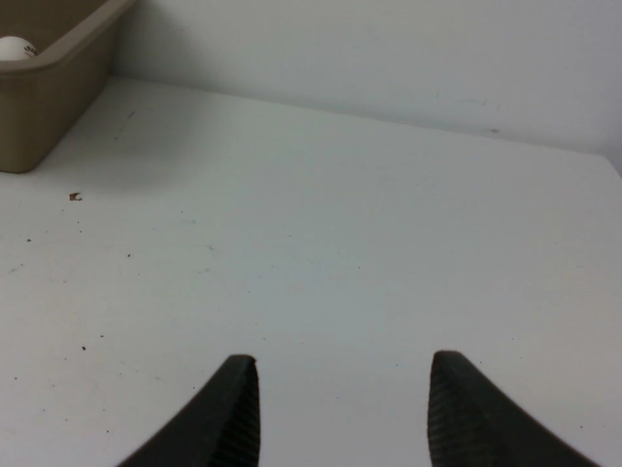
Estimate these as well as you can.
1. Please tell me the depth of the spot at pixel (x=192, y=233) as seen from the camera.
39.2 centimeters
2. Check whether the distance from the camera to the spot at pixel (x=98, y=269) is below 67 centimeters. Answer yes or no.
yes
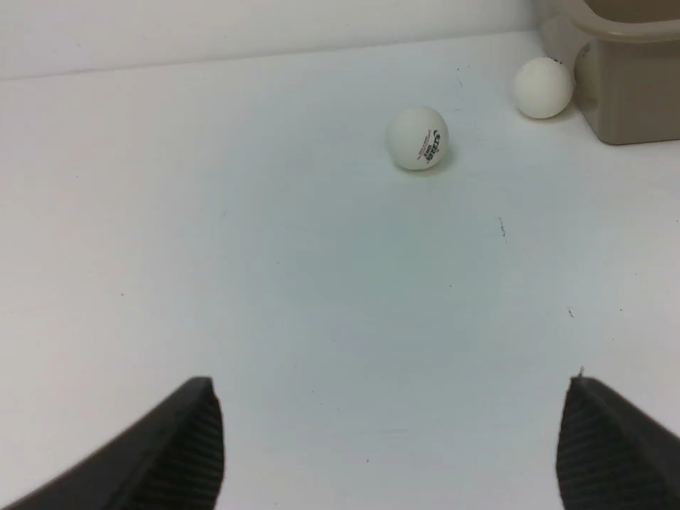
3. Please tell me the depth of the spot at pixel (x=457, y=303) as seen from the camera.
32.4 centimeters
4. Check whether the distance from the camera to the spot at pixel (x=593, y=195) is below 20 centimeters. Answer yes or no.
no
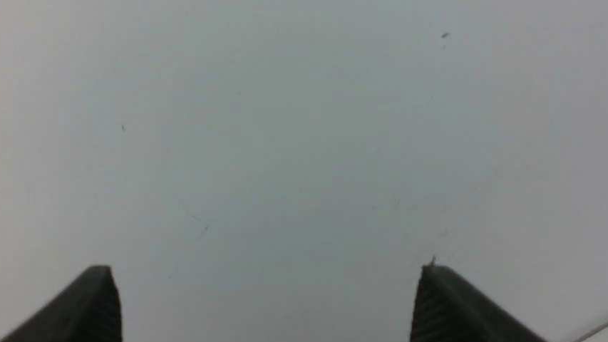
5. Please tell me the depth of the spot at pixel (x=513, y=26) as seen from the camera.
36.8 centimeters
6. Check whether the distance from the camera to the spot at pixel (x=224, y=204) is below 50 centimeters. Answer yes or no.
yes
